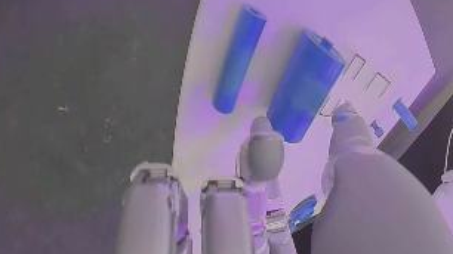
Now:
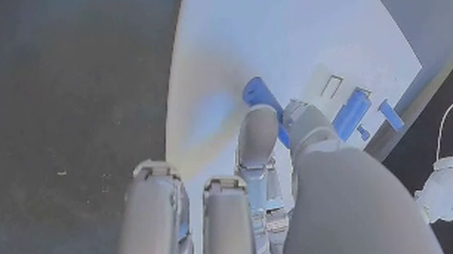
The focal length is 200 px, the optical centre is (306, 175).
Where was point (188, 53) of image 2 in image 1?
out of view
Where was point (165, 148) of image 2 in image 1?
[182, 101]
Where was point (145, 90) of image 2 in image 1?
[172, 30]
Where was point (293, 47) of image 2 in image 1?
[323, 19]
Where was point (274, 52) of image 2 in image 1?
[305, 19]
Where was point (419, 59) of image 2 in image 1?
[434, 63]
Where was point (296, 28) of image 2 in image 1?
[328, 0]
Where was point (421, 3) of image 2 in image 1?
[439, 4]
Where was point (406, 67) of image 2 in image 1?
[421, 69]
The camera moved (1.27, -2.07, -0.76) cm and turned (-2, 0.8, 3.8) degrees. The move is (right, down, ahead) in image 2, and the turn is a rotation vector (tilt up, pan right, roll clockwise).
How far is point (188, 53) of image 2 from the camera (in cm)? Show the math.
Match in image 1: out of view, so can't triangulate
Depth ≈ 8.3 cm
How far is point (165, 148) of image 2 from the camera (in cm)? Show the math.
Match in image 1: (182, 101)
Lens distortion: too large to triangulate
Depth ≈ 11.2 cm
